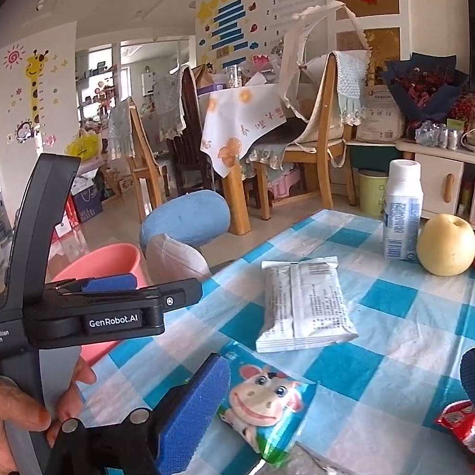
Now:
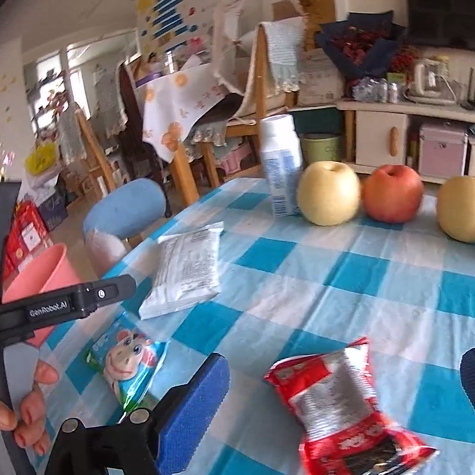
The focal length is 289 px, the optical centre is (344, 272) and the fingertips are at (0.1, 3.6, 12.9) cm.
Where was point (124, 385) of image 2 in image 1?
[264, 432]
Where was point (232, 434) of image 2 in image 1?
out of view
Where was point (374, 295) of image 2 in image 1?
out of view
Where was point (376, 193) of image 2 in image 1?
out of view
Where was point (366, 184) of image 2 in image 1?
out of view
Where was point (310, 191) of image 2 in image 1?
[435, 241]
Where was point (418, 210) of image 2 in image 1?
out of view
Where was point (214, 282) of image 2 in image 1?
[348, 322]
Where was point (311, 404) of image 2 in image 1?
out of view
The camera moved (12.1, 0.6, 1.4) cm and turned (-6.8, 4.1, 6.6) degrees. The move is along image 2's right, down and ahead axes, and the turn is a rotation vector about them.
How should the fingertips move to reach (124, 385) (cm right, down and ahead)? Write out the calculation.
Same point in image 1: (264, 432)
Lens distortion: too large to triangulate
Depth ≈ 16.7 cm
Right of the camera ≈ -17.6 cm
Down from the camera ≈ 9.0 cm
From the fingertips = (right, down, depth) − fingertips = (-17.6, 9.0, 16.7) − (0.1, 3.6, 12.9) = (-17.7, 5.4, 3.8) cm
Between the fingers? no
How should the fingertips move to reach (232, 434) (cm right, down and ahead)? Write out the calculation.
Same point in image 1: out of view, so can't triangulate
Depth ≈ 16.8 cm
Right of the camera ≈ -7.8 cm
Down from the camera ≈ 11.4 cm
From the fingertips = (right, down, depth) − fingertips = (-7.8, 11.4, 16.8) − (0.1, 3.6, 12.9) = (-7.9, 7.8, 3.9) cm
Between the fingers? no
